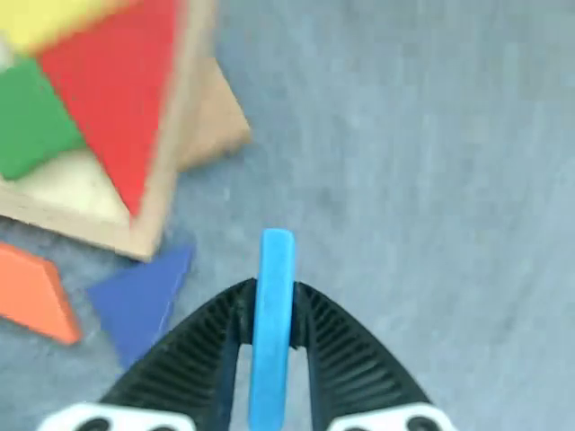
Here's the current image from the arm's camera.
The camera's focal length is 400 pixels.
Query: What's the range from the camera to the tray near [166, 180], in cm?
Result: approximately 15.9 cm
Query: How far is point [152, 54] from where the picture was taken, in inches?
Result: approximately 5.9 in
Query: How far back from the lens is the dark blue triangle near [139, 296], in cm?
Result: approximately 16.3 cm
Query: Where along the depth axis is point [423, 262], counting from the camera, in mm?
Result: approximately 177 mm
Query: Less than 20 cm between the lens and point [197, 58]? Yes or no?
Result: yes
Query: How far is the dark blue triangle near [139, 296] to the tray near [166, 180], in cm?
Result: approximately 4.8 cm
